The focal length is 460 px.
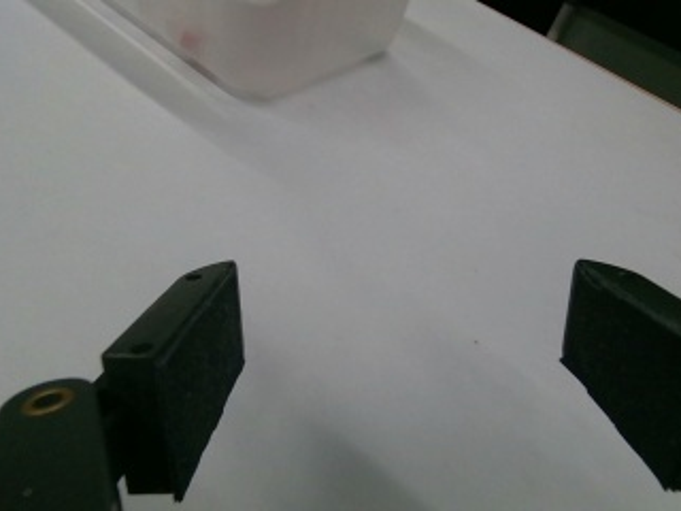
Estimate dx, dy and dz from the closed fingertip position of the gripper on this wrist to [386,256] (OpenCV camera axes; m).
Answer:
(0.005, -0.008, 0.079)

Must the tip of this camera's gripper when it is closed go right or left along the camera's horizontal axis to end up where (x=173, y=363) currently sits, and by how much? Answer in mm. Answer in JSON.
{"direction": "left", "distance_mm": 39}

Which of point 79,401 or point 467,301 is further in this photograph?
point 467,301

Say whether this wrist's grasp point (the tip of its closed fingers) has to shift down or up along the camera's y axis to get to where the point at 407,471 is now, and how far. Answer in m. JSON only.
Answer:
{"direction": "down", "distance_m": 0.057}

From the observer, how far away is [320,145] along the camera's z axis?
0.745ft

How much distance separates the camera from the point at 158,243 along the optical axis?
0.563ft

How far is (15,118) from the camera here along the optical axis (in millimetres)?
196

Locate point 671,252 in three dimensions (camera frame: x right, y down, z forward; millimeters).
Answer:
(174, -2, 233)

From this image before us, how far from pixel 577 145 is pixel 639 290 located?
0.767 ft

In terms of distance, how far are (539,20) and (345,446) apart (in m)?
2.116

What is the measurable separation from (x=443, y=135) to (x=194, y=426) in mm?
220

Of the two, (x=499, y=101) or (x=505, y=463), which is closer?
(x=505, y=463)

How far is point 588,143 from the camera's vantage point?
11.27 inches

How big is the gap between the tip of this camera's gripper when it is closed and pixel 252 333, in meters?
0.065

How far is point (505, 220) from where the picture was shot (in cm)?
22.2

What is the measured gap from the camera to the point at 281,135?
0.225 m

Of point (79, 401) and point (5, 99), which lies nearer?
point (79, 401)

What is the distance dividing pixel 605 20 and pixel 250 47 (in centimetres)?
164.2

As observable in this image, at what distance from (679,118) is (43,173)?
415 millimetres

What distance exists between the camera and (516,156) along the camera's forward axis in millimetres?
259

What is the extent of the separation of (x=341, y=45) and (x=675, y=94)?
5.351 ft

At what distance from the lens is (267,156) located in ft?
0.701

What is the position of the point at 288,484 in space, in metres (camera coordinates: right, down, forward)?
(-0.014, 0.064, 0.130)

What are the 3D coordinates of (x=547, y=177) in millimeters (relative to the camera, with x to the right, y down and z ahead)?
(116, -43, 252)

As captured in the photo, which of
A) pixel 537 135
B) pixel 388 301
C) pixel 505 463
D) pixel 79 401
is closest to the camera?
pixel 79 401

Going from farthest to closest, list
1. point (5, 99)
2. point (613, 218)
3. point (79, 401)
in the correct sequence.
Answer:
point (613, 218) → point (5, 99) → point (79, 401)

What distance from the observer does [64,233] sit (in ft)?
0.544
